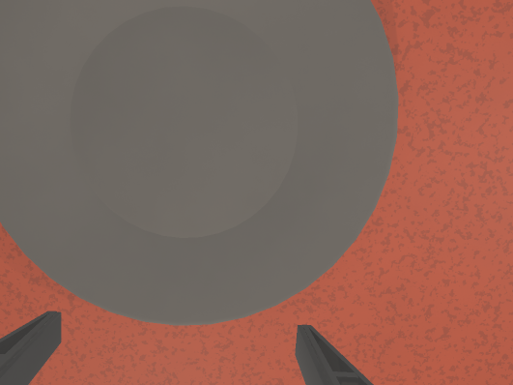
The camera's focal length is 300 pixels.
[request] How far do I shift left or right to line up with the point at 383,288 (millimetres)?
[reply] 138 millimeters to the right
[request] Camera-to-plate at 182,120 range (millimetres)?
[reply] around 203 millimeters
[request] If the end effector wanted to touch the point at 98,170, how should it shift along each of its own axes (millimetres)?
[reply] 69 millimeters to the left / 49 millimeters up / 106 millimeters forward
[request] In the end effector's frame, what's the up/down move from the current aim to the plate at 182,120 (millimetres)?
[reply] 84 millimeters up
